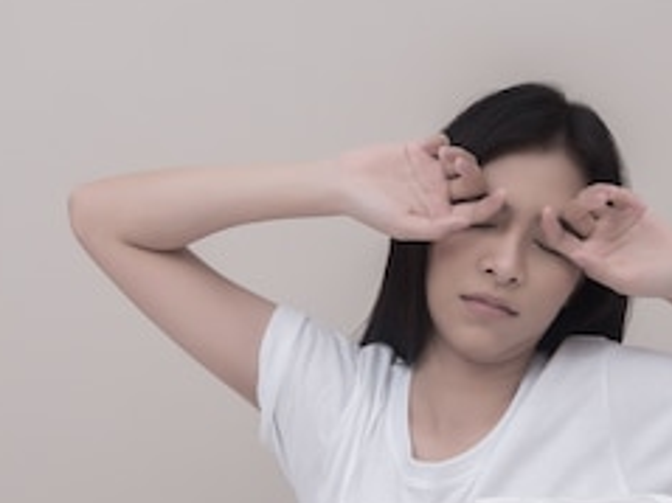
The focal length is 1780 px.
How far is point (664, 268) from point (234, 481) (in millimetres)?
937

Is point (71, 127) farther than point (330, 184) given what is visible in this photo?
Yes

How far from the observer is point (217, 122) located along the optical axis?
2.37 meters

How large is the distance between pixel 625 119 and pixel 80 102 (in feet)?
2.41

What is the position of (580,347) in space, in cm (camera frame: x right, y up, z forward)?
(24, -10, 177)

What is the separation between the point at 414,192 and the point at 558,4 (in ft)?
2.86

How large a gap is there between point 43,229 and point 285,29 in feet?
1.37

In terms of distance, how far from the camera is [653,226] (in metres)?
1.64

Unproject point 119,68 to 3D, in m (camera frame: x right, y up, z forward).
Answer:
(-0.29, 0.24, 2.36)

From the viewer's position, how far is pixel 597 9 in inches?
94.9

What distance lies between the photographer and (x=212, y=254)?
7.84 ft

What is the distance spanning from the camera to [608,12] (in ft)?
7.92

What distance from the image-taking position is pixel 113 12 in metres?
2.35

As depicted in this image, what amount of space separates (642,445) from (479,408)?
0.53ft

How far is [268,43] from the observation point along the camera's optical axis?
93.6 inches

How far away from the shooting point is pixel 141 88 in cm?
236

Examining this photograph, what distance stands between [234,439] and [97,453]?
0.61 feet

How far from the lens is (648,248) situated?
1.63 metres

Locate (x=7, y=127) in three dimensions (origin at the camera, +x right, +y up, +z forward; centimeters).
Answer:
(-43, 16, 235)

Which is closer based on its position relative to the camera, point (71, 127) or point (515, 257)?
point (515, 257)

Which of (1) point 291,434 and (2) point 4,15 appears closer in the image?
(1) point 291,434
